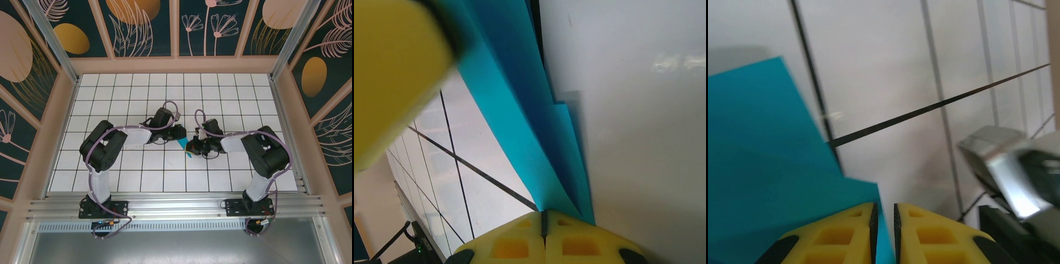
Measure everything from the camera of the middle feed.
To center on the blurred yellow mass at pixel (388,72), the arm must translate left.
